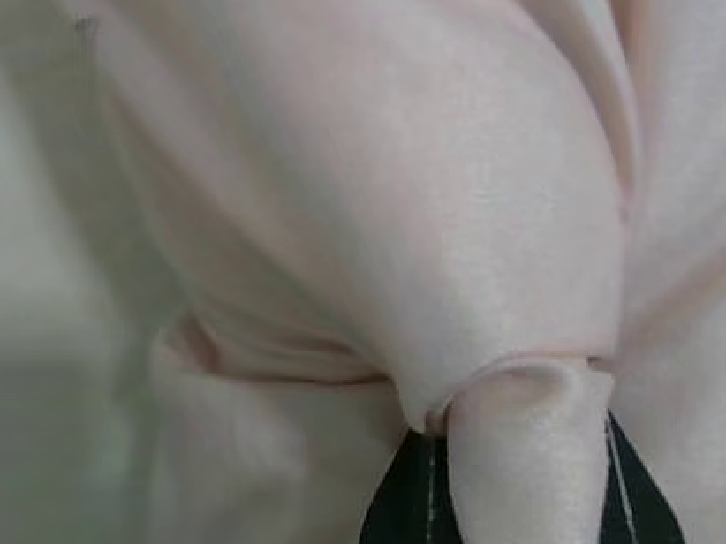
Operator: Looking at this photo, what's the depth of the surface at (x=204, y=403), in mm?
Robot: 124 millimeters
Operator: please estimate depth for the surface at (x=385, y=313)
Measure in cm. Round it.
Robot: 7 centimeters
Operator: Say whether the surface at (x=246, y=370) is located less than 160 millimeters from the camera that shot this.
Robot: Yep
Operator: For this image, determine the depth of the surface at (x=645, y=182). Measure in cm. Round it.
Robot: 9 centimeters
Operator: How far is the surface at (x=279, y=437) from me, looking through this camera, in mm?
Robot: 114 millimeters
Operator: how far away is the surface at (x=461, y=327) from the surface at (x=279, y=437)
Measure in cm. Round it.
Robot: 5 centimeters
